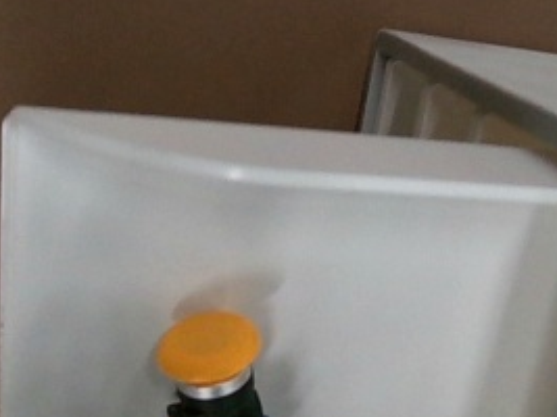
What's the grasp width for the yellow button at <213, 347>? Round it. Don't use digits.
four centimetres
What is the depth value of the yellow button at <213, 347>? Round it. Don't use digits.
twenty-nine centimetres
